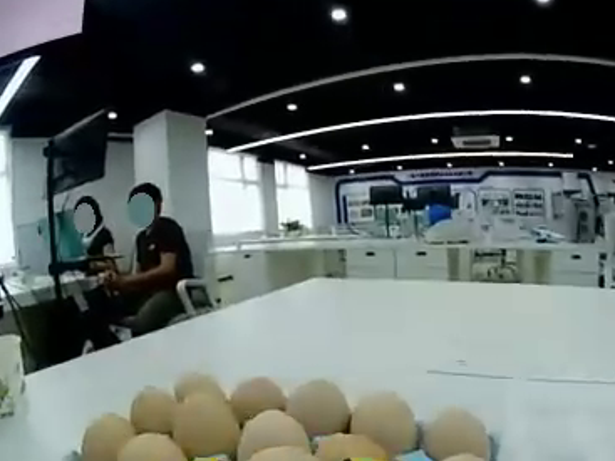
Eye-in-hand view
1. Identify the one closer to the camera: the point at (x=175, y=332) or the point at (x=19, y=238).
the point at (x=175, y=332)
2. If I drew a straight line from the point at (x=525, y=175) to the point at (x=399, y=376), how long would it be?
6.84 meters
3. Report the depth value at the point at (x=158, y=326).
1.58 meters
